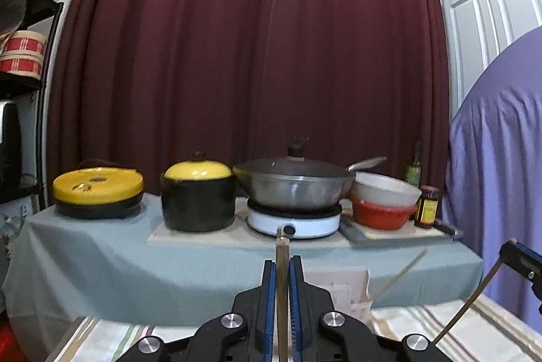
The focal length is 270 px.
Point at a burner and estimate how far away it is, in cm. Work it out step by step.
Location: (318, 223)
Endpoints: (247, 218), (339, 222)
Span in pixels = √((339 - 247)² + (222 - 218)²) = 92 px
Physical span ≈ 23.9 cm
Depth = focal length × physical span / span in pixels = 270 × 23.9 / 92 = 70.1 cm
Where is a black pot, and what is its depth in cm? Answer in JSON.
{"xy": [197, 187], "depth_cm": 63.8}
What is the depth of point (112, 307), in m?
0.54
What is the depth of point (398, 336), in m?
0.46
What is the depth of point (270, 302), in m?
0.09
